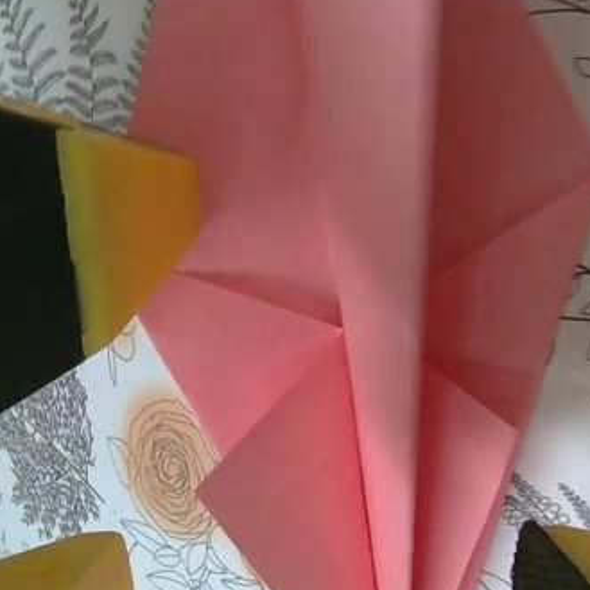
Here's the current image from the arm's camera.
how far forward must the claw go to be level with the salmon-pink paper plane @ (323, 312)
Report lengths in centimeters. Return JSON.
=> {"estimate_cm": 5.7}
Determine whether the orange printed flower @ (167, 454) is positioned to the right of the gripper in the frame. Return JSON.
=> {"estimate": false}
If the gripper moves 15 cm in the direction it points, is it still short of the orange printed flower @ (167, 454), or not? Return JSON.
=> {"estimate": false}
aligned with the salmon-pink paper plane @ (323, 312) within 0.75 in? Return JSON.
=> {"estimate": true}
